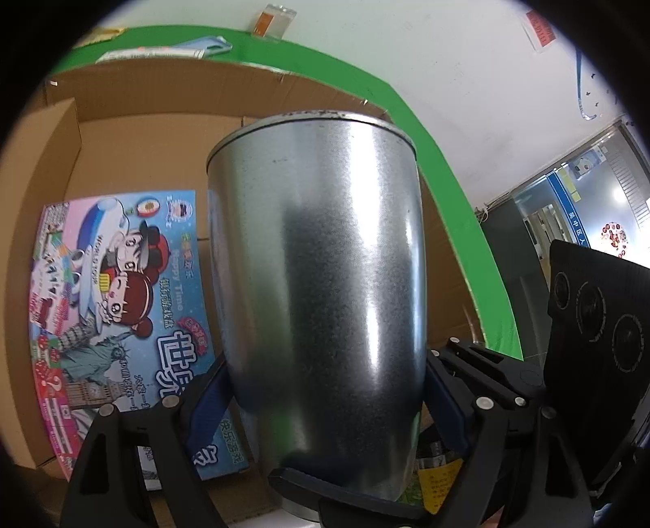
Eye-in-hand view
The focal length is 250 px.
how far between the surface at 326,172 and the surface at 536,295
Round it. around 216 centimetres
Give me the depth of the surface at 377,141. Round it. around 7 centimetres
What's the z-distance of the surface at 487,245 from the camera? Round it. around 47 centimetres
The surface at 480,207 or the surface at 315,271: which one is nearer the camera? the surface at 315,271
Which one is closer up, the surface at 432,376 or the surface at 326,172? the surface at 326,172
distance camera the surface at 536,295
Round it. around 145 centimetres
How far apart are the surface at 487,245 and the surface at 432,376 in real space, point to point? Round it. around 50 centimetres
